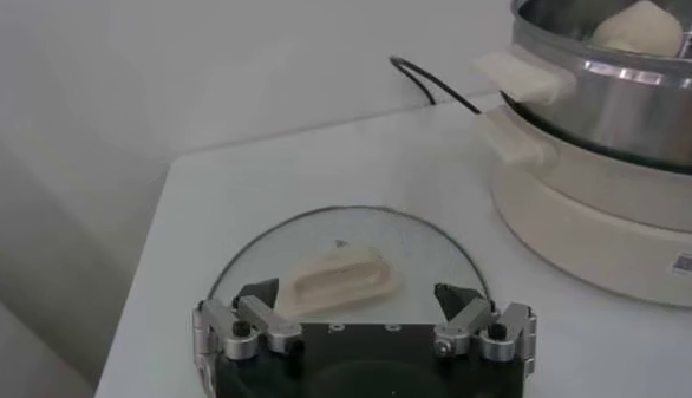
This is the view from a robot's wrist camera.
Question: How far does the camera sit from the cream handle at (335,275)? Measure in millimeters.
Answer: 346

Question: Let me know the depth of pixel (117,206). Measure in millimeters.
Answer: 667

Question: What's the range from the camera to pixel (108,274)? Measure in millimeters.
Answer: 750

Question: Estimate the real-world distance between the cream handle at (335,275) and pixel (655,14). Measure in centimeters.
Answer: 39.1

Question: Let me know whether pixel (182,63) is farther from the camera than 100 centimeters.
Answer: no

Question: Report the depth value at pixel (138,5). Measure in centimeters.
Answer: 50.5

